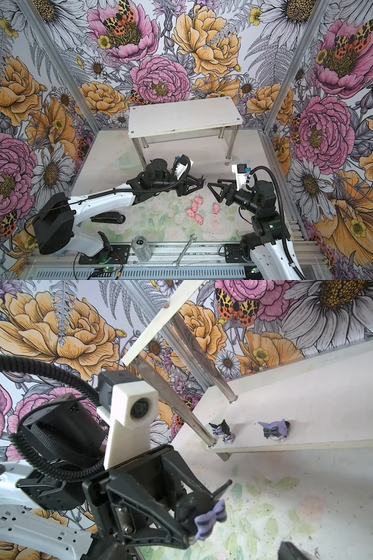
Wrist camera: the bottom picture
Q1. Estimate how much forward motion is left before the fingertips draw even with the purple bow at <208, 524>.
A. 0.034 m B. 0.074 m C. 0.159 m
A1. A

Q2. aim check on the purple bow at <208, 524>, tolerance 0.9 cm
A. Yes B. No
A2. B

